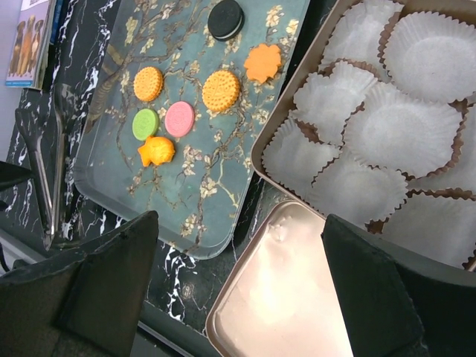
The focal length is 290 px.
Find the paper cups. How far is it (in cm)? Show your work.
Position in the image: (401, 126)
Edge pixels: (354, 114), (451, 150)
Apparent size = √((451 − 354)² + (150 − 114)²) = 103 px
Actual size ≈ 7.9 cm
Distance from the camera = focal length × actual size ÷ apparent size = 290 × 7.9 ÷ 103 = 22.2 cm
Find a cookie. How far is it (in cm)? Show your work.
Position in the image: (180, 117)
Edge pixels: (170, 135), (188, 103)
Apparent size = √((188 − 170)² + (135 − 103)²) = 37 px
Actual size ≈ 4.6 cm
Distance from the camera = focal length × actual size ÷ apparent size = 290 × 4.6 ÷ 37 = 36.1 cm
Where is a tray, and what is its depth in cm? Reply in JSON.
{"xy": [193, 198], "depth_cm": 35.5}
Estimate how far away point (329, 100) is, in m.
0.261
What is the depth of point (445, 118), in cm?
22.6
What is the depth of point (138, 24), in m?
0.435
